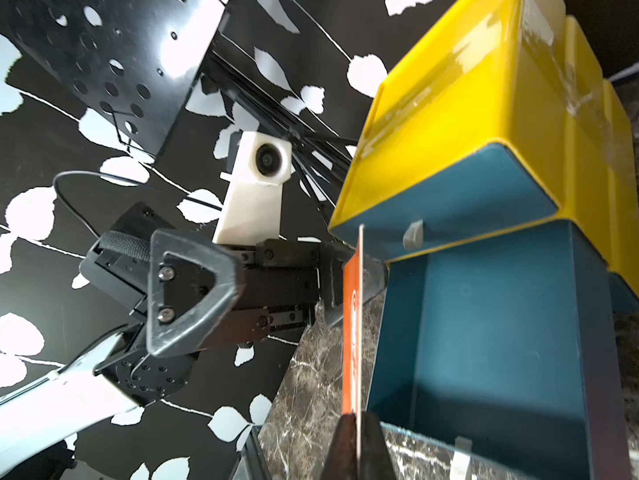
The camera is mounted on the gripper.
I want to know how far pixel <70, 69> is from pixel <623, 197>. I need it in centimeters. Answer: about 75.9 centimeters
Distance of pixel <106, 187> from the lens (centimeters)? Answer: about 69.3 centimeters
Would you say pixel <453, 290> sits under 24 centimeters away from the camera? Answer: nope
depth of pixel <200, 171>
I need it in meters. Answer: about 0.764 meters
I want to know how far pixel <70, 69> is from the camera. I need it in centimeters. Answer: about 54.1 centimeters
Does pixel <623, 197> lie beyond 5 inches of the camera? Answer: yep
